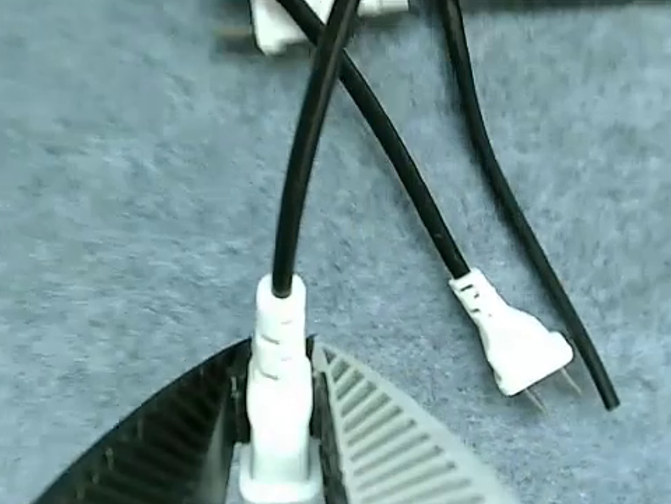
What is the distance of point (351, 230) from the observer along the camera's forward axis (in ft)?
0.641

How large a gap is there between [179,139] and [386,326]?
0.288 ft

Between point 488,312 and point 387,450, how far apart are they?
0.103 meters

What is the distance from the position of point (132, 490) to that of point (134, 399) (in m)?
0.144

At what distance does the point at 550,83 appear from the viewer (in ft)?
0.582

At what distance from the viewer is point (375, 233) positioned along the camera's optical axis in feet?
0.639

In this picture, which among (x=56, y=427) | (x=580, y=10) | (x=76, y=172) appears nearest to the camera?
(x=580, y=10)

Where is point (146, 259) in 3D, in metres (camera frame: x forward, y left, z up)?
(0.205, 0.062, -0.003)

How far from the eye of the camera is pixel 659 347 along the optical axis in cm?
20.1

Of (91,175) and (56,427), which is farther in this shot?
(56,427)

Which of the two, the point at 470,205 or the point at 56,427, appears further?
the point at 56,427

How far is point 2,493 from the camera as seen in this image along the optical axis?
0.783 feet

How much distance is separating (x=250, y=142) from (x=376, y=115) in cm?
3.8

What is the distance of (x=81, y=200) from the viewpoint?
200 mm

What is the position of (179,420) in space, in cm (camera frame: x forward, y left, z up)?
(10.5, 2.6, -2.9)

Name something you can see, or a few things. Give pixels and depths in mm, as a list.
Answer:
- white two-prong plug (280, 419): 118 mm
- loose plug (517, 345): 191 mm

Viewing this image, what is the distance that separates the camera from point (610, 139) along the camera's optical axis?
182mm

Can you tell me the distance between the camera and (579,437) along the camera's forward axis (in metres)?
0.213
